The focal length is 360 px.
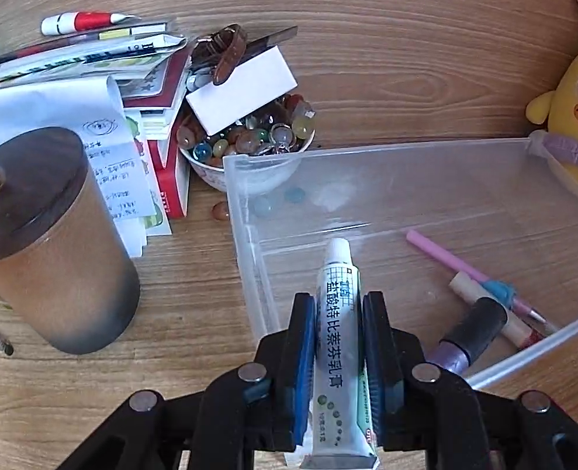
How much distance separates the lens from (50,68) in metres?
0.160

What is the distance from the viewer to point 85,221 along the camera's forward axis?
15.6 cm

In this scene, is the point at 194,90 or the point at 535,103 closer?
the point at 194,90

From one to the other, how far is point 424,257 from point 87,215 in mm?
229

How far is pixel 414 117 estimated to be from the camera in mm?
353

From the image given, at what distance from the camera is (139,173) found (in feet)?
0.740

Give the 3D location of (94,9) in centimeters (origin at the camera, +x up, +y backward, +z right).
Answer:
(17.9, -22.3, -17.0)

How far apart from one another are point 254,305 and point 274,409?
0.075 meters

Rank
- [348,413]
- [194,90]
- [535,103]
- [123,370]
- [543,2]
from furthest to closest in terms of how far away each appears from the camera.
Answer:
[535,103], [543,2], [194,90], [123,370], [348,413]

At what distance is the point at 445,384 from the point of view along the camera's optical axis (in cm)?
6.8

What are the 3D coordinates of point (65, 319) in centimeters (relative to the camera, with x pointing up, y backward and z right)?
(-4.8, -16.9, -12.7)

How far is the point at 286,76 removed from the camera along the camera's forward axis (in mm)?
232

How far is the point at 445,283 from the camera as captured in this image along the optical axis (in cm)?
24.4

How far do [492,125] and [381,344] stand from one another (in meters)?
0.401

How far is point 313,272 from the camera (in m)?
0.251

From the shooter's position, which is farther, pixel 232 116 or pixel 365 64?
pixel 365 64

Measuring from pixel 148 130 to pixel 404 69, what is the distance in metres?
0.246

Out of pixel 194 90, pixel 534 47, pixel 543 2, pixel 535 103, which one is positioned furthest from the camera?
pixel 535 103

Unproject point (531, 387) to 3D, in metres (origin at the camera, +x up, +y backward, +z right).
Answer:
(-0.107, -0.185, 0.158)

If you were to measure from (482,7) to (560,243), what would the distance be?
0.239m

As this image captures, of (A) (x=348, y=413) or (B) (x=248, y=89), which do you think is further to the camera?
(B) (x=248, y=89)

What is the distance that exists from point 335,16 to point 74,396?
0.349m

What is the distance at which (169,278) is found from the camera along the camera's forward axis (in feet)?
0.809
